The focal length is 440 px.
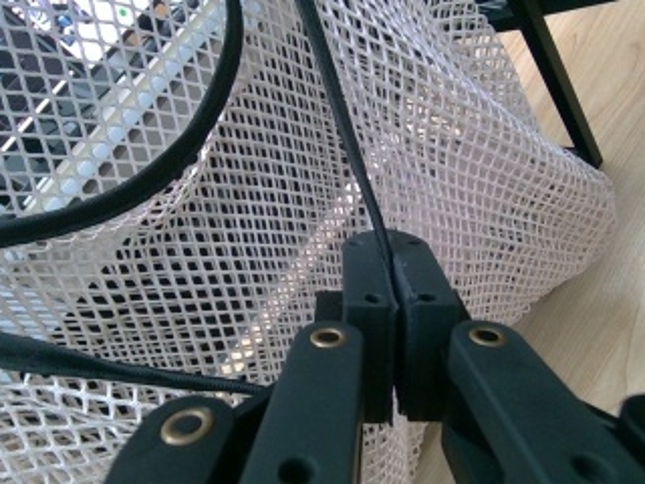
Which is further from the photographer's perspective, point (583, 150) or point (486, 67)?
point (583, 150)

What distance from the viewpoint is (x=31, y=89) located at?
0.438 feet

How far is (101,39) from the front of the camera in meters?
0.138

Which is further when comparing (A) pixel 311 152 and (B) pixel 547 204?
(B) pixel 547 204

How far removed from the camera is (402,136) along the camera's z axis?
179mm

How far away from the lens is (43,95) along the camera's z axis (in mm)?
135

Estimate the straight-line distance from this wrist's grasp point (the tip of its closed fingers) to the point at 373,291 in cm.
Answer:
2.7

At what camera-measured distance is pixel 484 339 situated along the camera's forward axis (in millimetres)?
73

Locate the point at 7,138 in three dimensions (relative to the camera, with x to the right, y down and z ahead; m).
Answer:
(-0.095, -0.031, 0.134)

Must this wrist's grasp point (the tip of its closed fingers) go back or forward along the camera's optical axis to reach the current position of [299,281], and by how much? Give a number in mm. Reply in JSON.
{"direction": "forward", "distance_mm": 84}

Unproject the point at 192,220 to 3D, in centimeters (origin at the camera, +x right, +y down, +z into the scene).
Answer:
(-5.0, -0.8, 16.9)

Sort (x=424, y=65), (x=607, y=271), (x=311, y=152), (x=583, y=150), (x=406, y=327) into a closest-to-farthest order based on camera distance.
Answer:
1. (x=406, y=327)
2. (x=424, y=65)
3. (x=311, y=152)
4. (x=607, y=271)
5. (x=583, y=150)

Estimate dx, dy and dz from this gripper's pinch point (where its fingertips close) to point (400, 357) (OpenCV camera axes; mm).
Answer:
(2, 15, -28)

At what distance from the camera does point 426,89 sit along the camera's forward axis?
0.561ft

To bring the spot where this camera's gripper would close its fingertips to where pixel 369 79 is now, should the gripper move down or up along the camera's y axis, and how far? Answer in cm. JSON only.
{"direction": "up", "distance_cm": 7.0}

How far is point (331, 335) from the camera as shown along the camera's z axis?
0.075 metres

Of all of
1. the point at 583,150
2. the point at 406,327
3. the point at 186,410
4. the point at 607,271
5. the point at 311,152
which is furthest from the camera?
the point at 583,150

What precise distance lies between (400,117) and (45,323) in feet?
0.495

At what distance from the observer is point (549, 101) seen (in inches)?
15.02

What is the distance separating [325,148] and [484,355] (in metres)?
0.139

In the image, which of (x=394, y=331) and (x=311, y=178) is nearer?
(x=394, y=331)

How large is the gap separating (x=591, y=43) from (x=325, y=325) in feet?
1.443

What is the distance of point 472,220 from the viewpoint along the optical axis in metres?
0.202

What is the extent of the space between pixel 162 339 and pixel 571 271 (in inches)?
9.37

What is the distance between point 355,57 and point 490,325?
12.2 cm

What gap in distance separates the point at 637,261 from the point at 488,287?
0.116 metres

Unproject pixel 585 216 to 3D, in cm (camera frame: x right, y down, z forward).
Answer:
(15.0, -1.4, 24.4)
